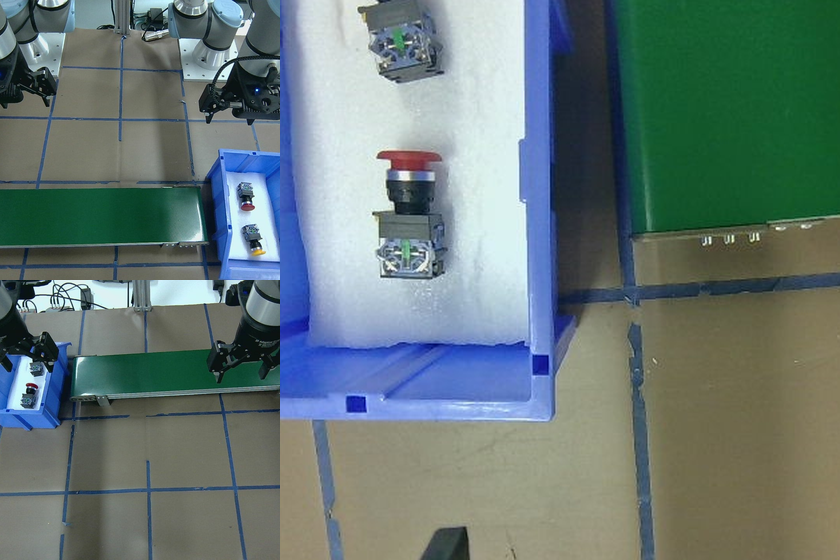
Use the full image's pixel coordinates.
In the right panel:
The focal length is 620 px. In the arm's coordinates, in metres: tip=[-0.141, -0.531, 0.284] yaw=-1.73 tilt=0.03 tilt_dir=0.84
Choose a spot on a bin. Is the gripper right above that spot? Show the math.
Bin: pixel (542, 194)
Where the gripper would land: (635, 357)
Gap right in the image: about -0.046 m
Gap up in the image: about 0.104 m
Image right, in the arm's axes = (cos(yaw), sin(yaw)) = (cos(-1.73), sin(-1.73)) = (-0.159, -0.987)
Image up, in the arm's axes = (-sin(yaw), cos(yaw)) = (0.987, -0.159)
Move = gap right * image right + gap up * image up = -0.046 * (-0.159, -0.987) + 0.104 * (0.987, -0.159) = (0.110, 0.029) m
Goal = tip + move = (-0.141, -0.531) + (0.110, 0.029) = (-0.031, -0.502) m
Length of the move = sqrt(0.110^2 + 0.029^2) = 0.114 m
Lined up (within 0.02 m)? 0.114 >= 0.02, so no
